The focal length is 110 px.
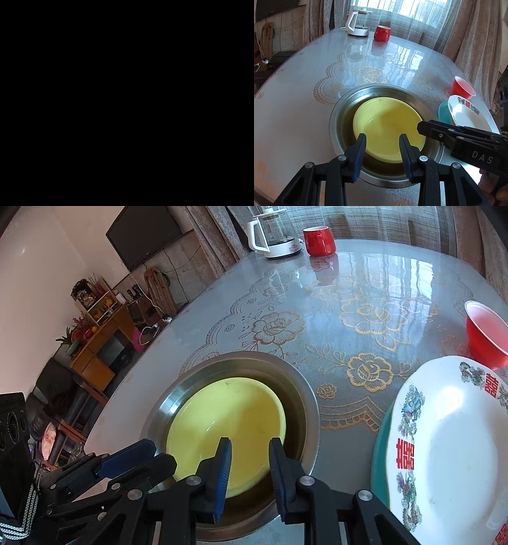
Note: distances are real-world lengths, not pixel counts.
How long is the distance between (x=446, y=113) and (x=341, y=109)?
0.866 ft

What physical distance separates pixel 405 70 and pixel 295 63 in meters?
0.395

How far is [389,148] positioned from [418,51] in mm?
642

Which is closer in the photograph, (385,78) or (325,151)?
(325,151)

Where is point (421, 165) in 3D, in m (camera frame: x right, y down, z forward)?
(0.030, 0.045, 0.069)

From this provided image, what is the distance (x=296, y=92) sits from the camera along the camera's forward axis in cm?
21.5

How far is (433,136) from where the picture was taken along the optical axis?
0.125 meters

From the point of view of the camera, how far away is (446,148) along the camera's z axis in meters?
0.207

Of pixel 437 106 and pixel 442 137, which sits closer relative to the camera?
pixel 442 137

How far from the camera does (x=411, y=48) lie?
0.635 meters

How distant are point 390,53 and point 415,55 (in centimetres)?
15.1

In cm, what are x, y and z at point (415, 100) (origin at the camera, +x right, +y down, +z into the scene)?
(6.7, -0.5, 21.0)

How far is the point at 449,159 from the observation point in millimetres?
188

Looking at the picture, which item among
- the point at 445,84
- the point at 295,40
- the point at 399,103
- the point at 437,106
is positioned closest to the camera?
the point at 399,103

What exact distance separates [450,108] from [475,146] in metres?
0.192

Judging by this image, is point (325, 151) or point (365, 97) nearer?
point (325, 151)

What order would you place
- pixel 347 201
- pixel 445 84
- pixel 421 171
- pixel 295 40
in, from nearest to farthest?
1. pixel 421 171
2. pixel 347 201
3. pixel 445 84
4. pixel 295 40

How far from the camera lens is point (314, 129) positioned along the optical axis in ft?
0.567

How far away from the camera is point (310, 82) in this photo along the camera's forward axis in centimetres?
24.7

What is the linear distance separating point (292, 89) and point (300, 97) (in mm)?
47

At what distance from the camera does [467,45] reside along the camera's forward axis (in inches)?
27.80

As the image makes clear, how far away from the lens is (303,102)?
0.204 meters

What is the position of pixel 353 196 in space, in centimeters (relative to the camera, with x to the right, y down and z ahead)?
(-3.9, 13.4, 11.7)
